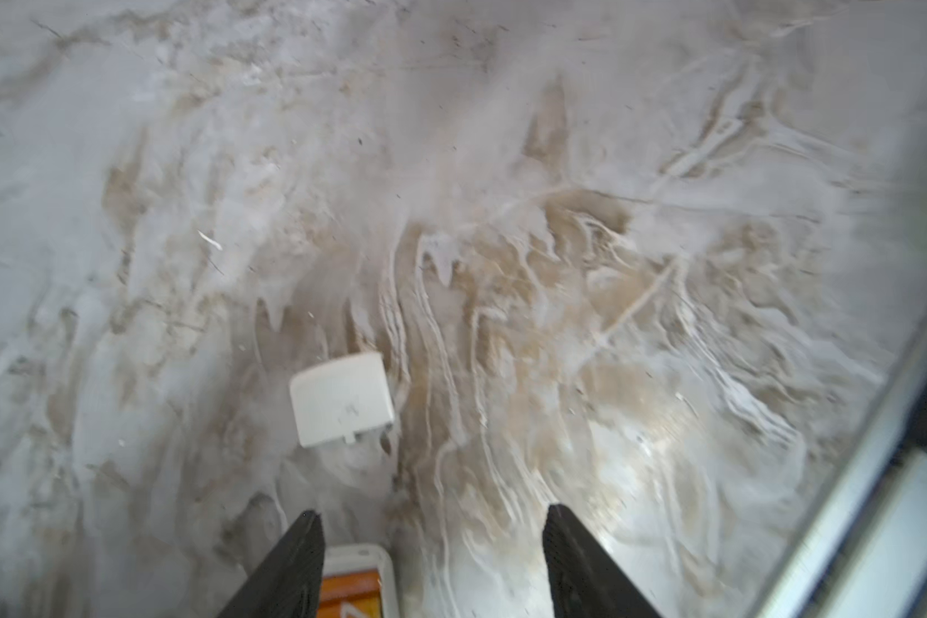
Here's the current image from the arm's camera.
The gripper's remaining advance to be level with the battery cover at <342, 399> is 9.0 cm.
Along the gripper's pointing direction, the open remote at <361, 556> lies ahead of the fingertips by 4.1 cm.
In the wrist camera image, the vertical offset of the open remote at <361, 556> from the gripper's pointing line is 7.1 cm down.
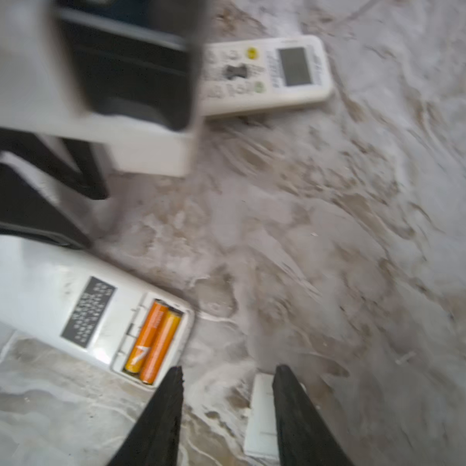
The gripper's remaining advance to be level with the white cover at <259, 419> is 4.4 cm.
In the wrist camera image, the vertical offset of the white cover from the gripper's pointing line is 10.1 cm down.
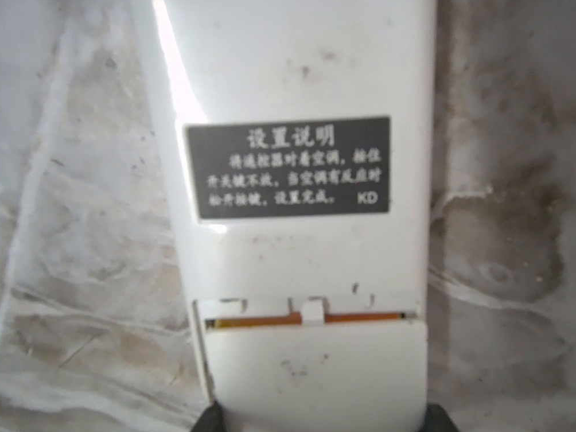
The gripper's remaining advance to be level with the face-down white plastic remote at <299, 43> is 1.0 cm.
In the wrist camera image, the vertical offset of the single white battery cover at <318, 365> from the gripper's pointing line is 2.0 cm up.
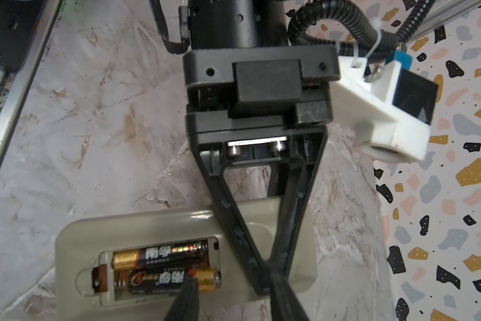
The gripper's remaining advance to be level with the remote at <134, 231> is 3.3 cm.
